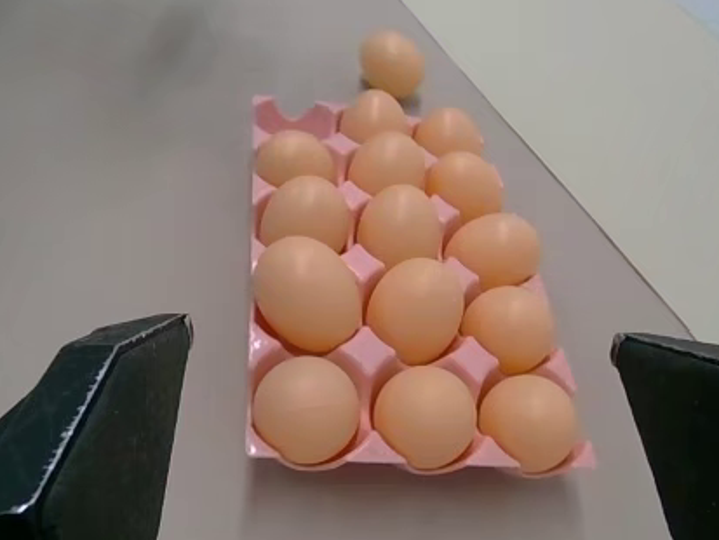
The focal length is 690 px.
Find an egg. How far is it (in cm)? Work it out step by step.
Position in the image: (305, 290)
Opposite edges: (272, 244), (341, 342)
Span in the image = √((341 - 272)² + (342 - 244)²) = 120 px
Real span ≈ 4.8 cm
Depth = focal length · real span / span in the image = 690 · 4.8 / 120 = 27.6 cm
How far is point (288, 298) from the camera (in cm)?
26.6
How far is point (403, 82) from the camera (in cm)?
44.9
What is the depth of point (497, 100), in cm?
50.7
